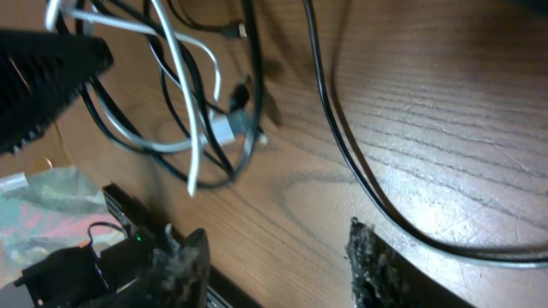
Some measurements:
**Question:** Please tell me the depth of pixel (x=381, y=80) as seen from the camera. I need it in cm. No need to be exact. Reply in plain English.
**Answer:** The range from the camera to pixel (x=381, y=80) is 15 centimeters.

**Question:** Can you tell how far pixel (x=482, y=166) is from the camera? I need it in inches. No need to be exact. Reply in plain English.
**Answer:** Looking through the camera, pixel (x=482, y=166) is about 5 inches away.

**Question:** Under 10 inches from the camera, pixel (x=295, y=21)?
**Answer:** yes

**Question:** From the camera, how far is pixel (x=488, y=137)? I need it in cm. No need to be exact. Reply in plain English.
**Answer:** The estimated depth of pixel (x=488, y=137) from the camera is 13 centimeters.

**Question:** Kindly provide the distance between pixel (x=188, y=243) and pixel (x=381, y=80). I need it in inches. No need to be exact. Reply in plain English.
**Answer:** The actual distance between pixel (x=188, y=243) and pixel (x=381, y=80) is close to 5 inches.

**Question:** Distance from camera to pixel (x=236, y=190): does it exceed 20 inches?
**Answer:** no

